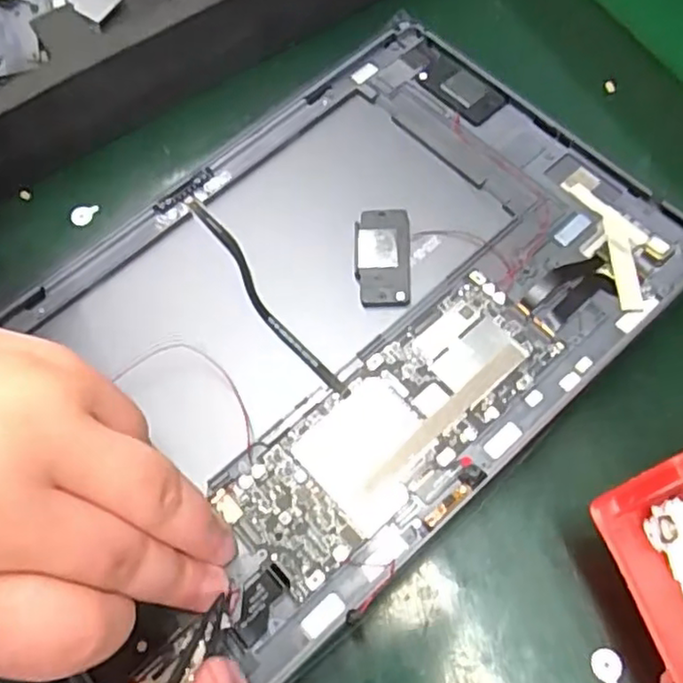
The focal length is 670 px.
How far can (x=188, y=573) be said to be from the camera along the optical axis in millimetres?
196

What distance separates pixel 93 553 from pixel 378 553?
87 mm

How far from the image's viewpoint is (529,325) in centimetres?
23.5

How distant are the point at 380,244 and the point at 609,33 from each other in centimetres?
15.4

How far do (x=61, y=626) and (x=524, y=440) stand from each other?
145 mm

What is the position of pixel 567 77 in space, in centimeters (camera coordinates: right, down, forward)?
(10.6, -12.4, 31.2)

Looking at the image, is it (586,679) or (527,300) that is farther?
(527,300)

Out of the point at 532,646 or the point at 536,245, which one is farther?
the point at 536,245

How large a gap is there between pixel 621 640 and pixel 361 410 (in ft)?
0.377

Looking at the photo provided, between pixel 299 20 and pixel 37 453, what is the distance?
0.259 m

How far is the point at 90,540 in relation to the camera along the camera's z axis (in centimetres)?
16.2

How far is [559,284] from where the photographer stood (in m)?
0.240

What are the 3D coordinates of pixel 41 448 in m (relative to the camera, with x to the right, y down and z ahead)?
(-0.069, 0.025, 0.156)

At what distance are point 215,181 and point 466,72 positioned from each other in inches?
4.53

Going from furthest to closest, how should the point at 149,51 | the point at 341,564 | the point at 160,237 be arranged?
the point at 149,51 > the point at 160,237 > the point at 341,564

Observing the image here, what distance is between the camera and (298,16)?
33.0cm

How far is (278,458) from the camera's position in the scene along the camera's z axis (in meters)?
0.225

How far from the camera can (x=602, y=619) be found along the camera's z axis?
0.217m

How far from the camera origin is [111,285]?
10.41 inches

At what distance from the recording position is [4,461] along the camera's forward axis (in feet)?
0.492

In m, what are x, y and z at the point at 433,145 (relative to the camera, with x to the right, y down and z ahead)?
(0.038, -0.081, 0.276)

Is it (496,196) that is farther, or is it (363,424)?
(496,196)

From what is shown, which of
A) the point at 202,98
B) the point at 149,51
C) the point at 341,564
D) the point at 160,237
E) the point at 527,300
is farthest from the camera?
the point at 202,98
